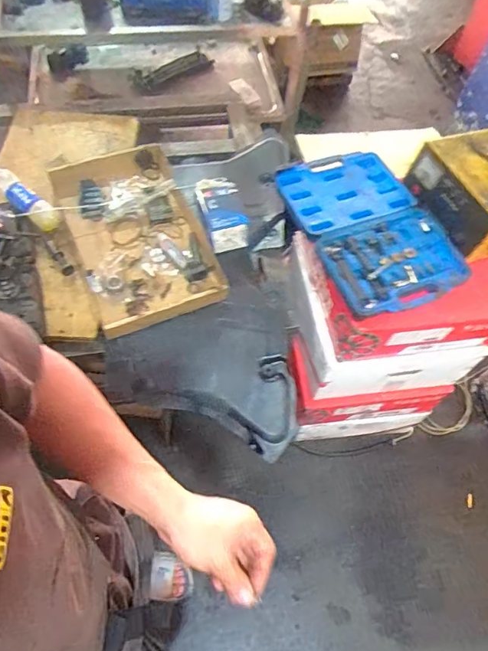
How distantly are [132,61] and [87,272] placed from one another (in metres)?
1.208

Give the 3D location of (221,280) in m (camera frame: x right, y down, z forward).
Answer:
(-0.057, -0.112, 1.171)

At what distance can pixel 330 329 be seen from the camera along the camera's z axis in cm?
115.9

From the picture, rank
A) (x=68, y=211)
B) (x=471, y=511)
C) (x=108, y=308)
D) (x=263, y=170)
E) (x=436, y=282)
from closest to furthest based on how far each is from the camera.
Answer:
(x=436, y=282), (x=108, y=308), (x=68, y=211), (x=263, y=170), (x=471, y=511)

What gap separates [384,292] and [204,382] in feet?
1.520

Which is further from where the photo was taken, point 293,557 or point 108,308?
point 293,557

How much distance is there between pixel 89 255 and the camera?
4.143 ft

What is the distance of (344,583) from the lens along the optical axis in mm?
1469

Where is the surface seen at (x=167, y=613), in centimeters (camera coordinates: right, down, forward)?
(-22.7, 85.5, 139.1)

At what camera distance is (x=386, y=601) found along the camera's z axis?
4.734 feet

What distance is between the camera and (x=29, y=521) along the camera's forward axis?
0.314 metres

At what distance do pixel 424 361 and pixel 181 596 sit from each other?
98.5 cm

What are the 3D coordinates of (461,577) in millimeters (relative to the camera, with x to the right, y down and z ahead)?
(689, 800, 1485)

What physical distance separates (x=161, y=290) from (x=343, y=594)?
1.092 metres

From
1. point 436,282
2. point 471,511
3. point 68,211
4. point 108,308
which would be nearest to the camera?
point 436,282

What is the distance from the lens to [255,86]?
5.972 feet

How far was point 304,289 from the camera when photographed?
123.1 cm

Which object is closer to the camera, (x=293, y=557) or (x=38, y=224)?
(x=38, y=224)

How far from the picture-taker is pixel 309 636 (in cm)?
139.6

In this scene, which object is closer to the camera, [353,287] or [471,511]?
[353,287]

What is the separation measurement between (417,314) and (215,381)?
48.6 centimetres

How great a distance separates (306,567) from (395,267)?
1007mm

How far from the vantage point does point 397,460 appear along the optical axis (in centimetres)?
163.8
